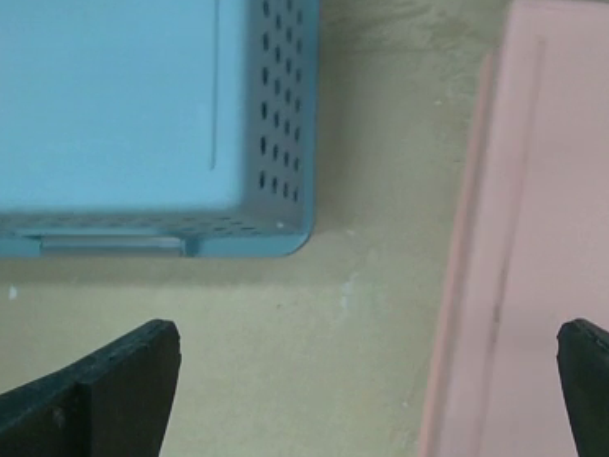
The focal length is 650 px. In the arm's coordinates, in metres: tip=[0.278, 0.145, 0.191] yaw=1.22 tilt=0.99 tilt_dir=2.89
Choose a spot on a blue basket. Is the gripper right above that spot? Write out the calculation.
Blue basket: pixel (79, 43)
Spot straight below the gripper: (424, 327)
Offset right in the picture ≈ -0.133 m
Offset up in the picture ≈ 0.117 m
Picture right, in the arm's axes = (cos(yaw), sin(yaw)) = (cos(1.22), sin(1.22)) = (0.344, 0.939)
Picture up, in the arm's axes = (-sin(yaw), cos(yaw)) = (-0.939, 0.344)
Move = offset right × picture right + offset up × picture up = -0.133 × (0.344, 0.939) + 0.117 × (-0.939, 0.344) = (-0.156, -0.085) m
Target = tip + move = (0.278, 0.145) + (-0.156, -0.085) = (0.122, 0.060) m
Length of the move = √((-0.156)² + (-0.085)²) = 0.178 m
Lined up (within 0.02 m)? 0.178 ≥ 0.02, so no
